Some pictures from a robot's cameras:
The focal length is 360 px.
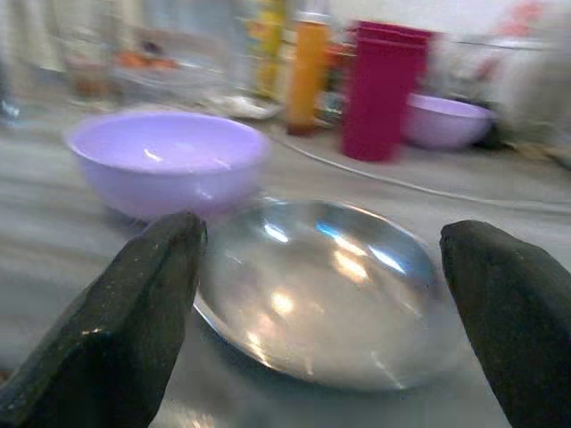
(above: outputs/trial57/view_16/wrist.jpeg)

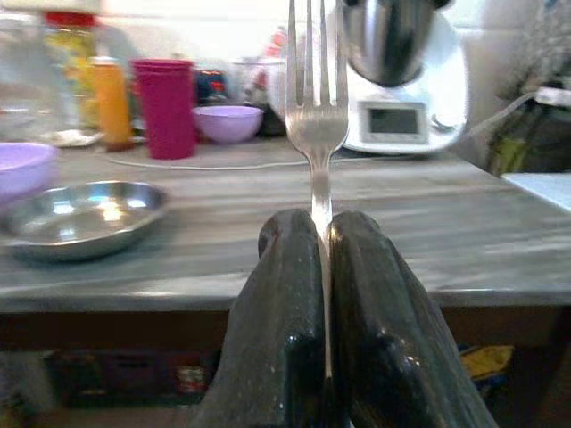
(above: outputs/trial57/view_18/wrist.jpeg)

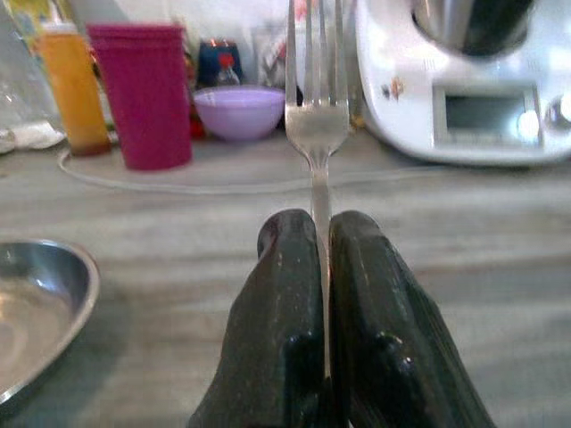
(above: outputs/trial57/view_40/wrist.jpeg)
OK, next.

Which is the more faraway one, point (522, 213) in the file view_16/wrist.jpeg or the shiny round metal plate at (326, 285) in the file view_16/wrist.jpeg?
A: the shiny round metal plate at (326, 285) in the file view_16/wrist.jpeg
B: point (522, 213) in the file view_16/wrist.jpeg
B

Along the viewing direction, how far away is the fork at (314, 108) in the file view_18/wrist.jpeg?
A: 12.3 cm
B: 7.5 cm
A

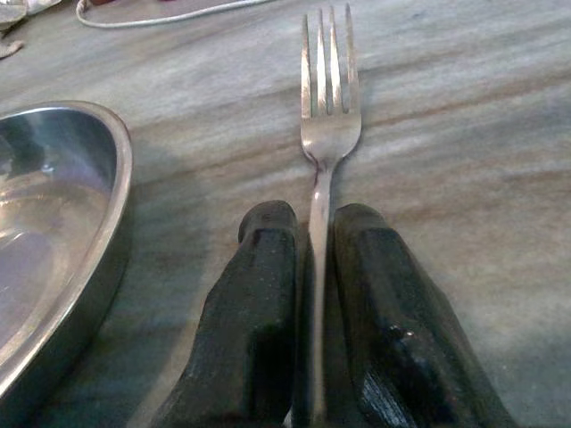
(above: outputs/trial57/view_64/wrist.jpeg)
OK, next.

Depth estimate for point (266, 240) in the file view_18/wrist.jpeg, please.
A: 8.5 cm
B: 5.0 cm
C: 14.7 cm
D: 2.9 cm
A

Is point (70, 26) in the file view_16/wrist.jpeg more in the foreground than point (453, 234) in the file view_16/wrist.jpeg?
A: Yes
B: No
B

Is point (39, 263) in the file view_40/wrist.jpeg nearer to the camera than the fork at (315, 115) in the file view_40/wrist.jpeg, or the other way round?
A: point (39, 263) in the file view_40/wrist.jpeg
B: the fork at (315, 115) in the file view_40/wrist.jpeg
B

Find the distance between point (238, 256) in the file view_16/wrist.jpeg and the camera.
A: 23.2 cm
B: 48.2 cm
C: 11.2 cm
A

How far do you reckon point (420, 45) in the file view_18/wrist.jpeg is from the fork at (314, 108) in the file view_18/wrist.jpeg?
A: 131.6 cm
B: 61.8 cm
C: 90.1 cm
B

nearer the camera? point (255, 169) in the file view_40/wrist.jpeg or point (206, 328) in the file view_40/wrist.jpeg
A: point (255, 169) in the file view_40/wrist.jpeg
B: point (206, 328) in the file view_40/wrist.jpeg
B

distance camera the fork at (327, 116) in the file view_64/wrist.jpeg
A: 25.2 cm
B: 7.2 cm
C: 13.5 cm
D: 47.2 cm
C

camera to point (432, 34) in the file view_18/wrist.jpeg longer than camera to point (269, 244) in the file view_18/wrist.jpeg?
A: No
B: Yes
B

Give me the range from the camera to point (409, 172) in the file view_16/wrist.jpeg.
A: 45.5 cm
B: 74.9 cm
A

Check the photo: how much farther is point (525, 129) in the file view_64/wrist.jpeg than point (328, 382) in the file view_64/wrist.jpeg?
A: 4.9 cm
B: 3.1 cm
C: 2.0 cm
B

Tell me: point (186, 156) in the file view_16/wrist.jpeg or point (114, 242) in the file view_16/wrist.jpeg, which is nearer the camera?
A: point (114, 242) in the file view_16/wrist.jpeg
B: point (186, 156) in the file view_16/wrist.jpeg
A

